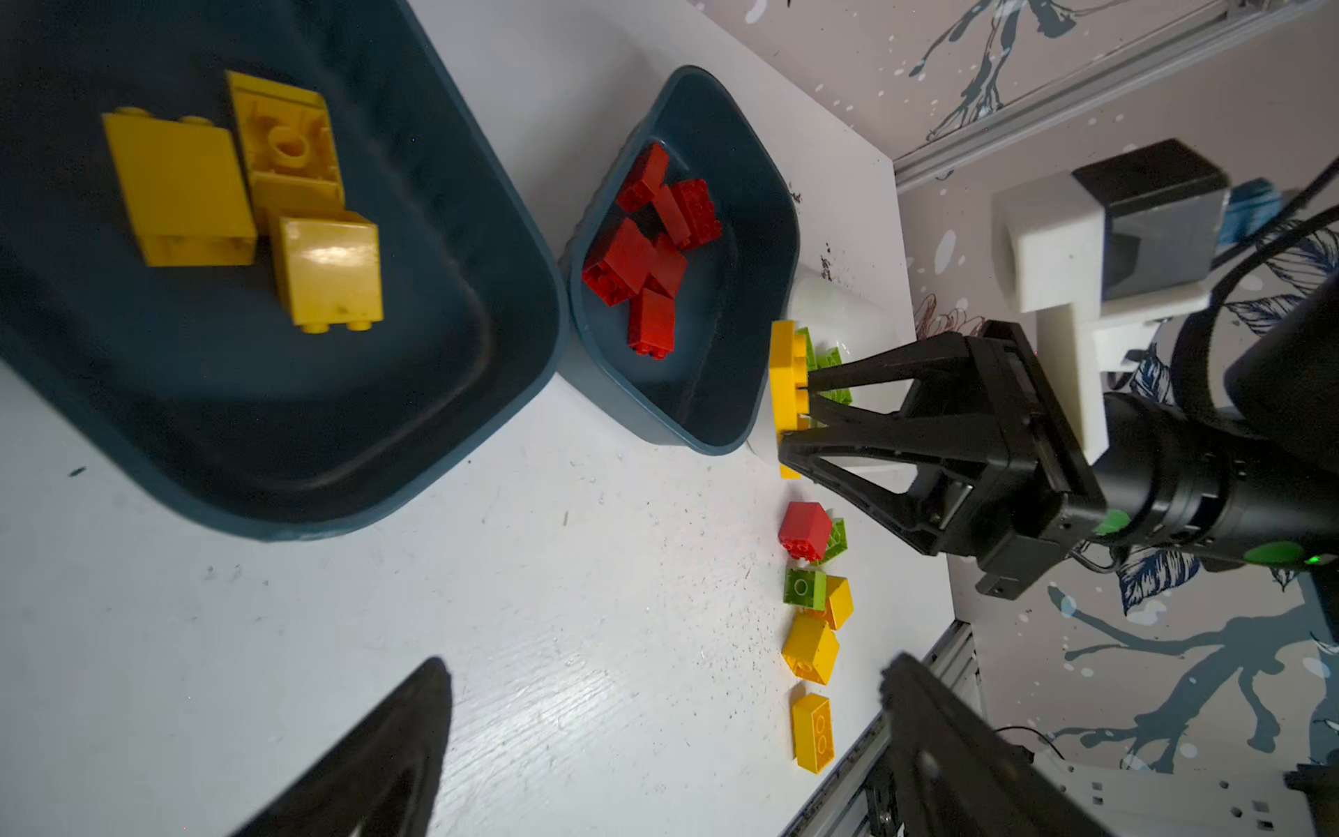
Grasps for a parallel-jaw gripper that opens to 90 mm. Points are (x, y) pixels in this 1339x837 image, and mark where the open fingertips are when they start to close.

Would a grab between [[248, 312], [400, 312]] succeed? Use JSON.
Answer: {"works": true}

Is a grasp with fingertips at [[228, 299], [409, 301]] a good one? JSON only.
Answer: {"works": true}

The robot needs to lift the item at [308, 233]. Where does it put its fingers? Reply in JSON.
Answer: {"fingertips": [[243, 284], [393, 283]]}

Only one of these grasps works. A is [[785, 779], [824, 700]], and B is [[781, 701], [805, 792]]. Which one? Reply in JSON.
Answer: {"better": "A", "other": "slips"}

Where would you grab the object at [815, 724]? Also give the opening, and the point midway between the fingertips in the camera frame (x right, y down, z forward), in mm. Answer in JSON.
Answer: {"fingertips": [[792, 688], [813, 778]], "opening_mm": 86, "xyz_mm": [124, 277, 430]}

